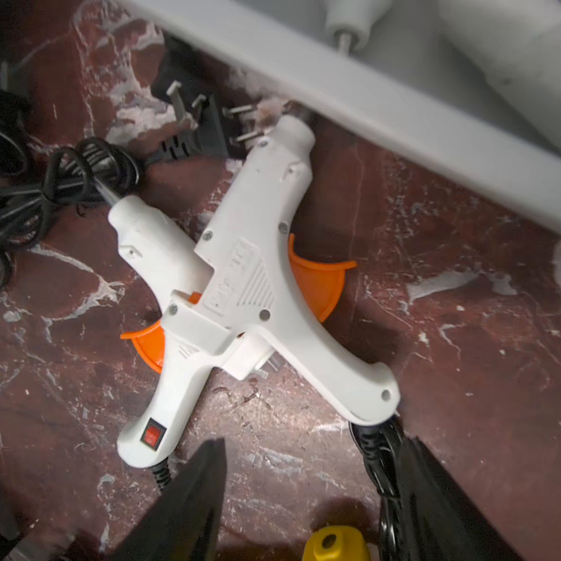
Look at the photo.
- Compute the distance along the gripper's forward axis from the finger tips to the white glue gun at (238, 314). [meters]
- approx. 0.050 m
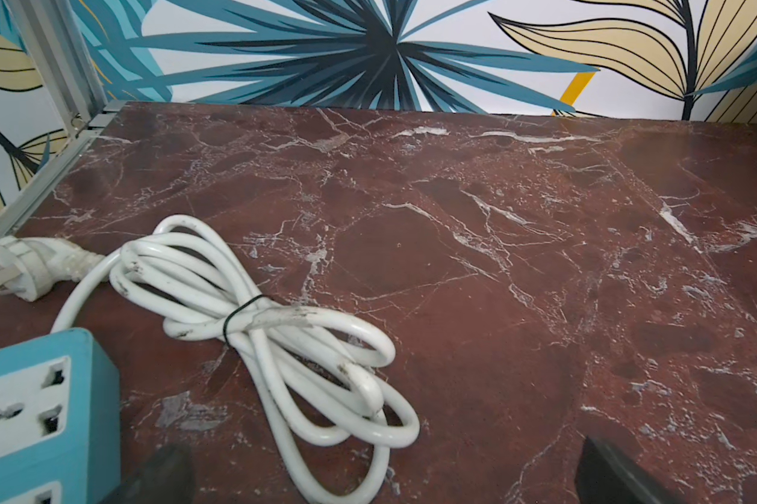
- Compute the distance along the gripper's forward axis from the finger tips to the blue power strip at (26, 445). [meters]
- approx. 0.035 m
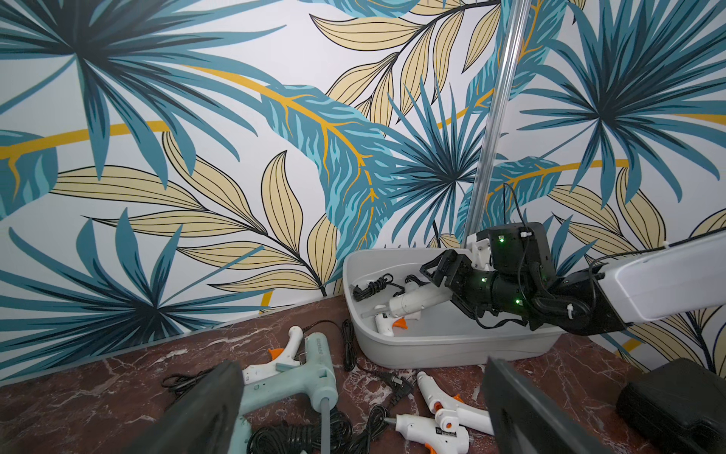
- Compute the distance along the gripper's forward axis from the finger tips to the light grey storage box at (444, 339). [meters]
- approx. 0.240 m
